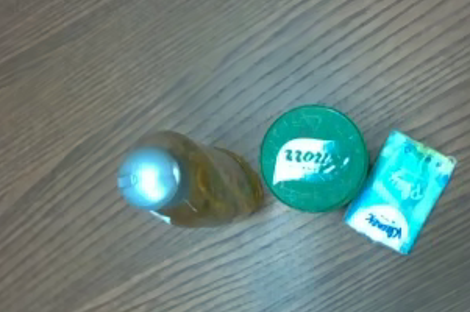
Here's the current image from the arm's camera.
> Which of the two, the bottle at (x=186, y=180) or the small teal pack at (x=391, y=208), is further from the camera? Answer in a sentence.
It would be the small teal pack.
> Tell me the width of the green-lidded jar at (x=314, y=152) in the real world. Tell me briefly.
Roughly 6.3 cm.
